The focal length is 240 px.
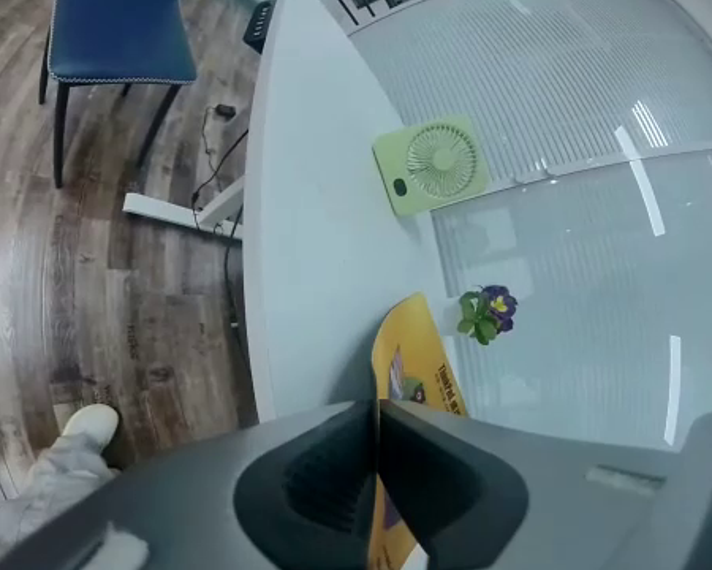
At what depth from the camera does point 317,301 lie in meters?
0.172

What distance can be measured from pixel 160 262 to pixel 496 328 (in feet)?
3.209

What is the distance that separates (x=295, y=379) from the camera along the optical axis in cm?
13.9

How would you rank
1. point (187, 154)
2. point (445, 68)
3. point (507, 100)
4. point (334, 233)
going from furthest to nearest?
1. point (187, 154)
2. point (445, 68)
3. point (507, 100)
4. point (334, 233)

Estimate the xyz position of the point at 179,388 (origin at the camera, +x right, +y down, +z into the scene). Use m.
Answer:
(-0.597, 0.346, 0.678)

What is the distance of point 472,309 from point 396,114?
0.569m

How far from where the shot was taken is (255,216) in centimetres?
14.1

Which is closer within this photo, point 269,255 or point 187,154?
point 269,255

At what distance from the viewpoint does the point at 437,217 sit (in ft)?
2.257

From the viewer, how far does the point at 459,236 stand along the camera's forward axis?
65.5cm

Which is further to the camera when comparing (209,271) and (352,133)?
(209,271)

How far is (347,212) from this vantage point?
0.236 m

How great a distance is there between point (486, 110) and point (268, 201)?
2.719ft

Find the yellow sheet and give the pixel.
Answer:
[401,357]

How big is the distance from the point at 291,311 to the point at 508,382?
68.4 cm

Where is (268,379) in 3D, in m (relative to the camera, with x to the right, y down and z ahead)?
(-0.049, 0.052, 0.125)

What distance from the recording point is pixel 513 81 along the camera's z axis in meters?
0.545

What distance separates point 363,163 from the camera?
0.967ft
